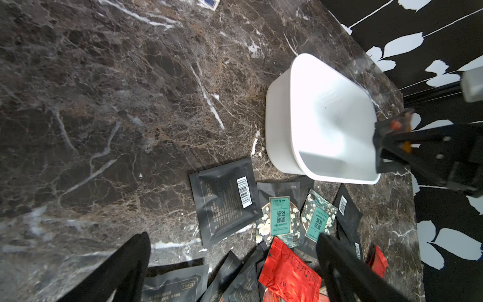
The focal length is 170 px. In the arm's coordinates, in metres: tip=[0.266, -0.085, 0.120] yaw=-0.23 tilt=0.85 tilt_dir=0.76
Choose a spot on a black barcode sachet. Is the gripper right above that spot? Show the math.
Black barcode sachet: pixel (224, 201)
Spot straight below the gripper: (185, 215)
Offset right in the image ≈ 0.044 m
Offset up in the image ≈ 0.012 m
Image right, in the arm's axes = (cos(yaw), sin(yaw)) = (cos(-0.23), sin(-0.23)) = (0.974, -0.228)
Image up, in the arm's axes = (-sin(yaw), cos(yaw)) = (0.228, 0.974)
Move = offset right × image right + offset up × image up = 0.044 × (0.974, -0.228) + 0.012 × (0.228, 0.974) = (0.046, 0.002) m
New position = tip + move = (0.266, -0.085) + (0.046, 0.002) = (0.312, -0.083) m
Length of the move = √(0.046² + 0.002²) = 0.046 m
Lined up (within 0.02 m)? 0.046 ≥ 0.02, so no
